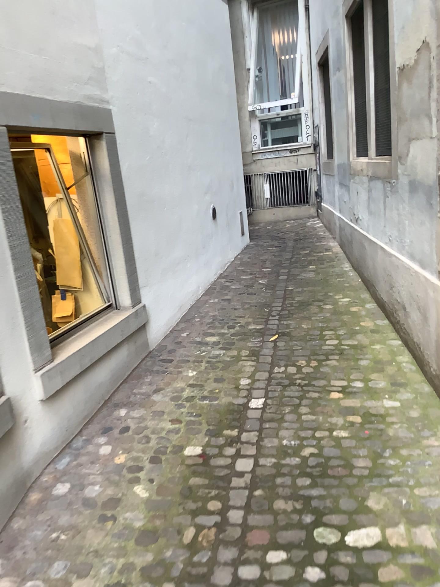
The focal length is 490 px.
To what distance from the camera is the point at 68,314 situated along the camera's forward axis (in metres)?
2.97

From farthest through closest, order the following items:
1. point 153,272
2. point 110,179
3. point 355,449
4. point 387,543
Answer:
point 153,272, point 110,179, point 355,449, point 387,543

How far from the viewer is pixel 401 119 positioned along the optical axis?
9.05ft

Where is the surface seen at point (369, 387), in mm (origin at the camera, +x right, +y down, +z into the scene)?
(858, 575, 2793)

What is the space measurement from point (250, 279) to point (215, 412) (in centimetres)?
234

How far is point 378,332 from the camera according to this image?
3.46 m

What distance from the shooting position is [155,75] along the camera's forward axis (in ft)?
12.9

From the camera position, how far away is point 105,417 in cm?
280

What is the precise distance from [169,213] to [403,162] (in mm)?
1938

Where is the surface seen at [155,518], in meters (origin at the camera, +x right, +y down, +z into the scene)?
(-0.26, 0.97, 2.04)

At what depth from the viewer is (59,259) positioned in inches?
118

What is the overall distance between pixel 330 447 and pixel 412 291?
1.12 m

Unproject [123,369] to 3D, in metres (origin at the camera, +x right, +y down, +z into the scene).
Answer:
(-0.63, 0.55, 3.25)

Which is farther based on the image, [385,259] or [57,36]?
[385,259]

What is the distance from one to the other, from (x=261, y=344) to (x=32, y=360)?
169 centimetres

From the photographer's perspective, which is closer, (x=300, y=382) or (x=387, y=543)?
(x=387, y=543)

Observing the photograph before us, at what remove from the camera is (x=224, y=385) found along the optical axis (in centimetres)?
302

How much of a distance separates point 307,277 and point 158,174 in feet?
5.93

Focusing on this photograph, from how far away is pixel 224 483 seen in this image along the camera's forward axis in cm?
220

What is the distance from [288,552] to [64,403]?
1.39 m

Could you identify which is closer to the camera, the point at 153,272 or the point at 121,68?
the point at 121,68

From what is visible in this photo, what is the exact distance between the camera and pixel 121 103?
129 inches

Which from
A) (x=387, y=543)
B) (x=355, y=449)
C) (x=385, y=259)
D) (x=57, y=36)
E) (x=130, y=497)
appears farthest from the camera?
(x=385, y=259)
